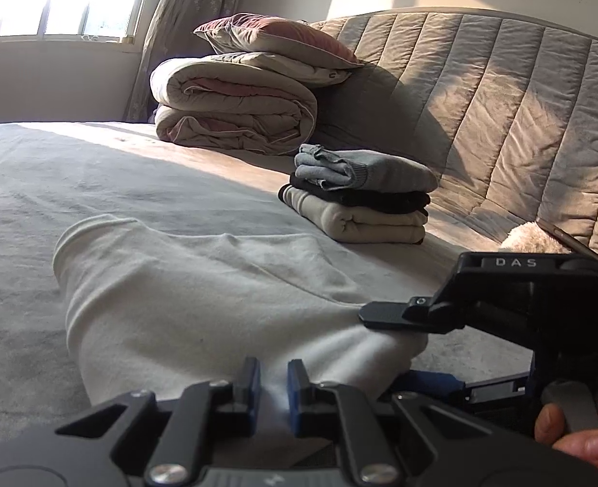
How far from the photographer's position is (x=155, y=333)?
5.79 inches

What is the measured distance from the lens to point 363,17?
122.6 cm

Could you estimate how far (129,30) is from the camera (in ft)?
6.616

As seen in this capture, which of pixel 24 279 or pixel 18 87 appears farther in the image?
pixel 18 87

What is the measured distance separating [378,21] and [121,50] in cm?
178.7

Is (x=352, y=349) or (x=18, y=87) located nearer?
(x=352, y=349)

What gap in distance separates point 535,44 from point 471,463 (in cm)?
105.7

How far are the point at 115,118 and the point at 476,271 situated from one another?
8.467ft

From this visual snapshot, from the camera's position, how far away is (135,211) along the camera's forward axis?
1.351ft

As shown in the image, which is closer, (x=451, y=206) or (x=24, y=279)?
(x=24, y=279)

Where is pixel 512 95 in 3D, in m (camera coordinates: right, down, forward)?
(0.547, -0.391, 0.749)

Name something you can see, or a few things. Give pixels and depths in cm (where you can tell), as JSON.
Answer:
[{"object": "headboard", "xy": [520, 104], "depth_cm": 73.1}, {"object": "garment", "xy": [202, 301]}, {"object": "rolled quilt", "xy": [231, 104], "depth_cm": 102.9}]

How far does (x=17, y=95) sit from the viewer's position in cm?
169.7

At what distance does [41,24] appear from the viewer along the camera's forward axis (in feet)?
5.430

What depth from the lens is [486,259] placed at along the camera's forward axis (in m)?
0.149

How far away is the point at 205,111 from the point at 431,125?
64.9cm

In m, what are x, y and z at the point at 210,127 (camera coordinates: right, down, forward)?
(-0.260, -0.352, 1.025)

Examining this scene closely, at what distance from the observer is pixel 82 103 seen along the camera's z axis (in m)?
2.000
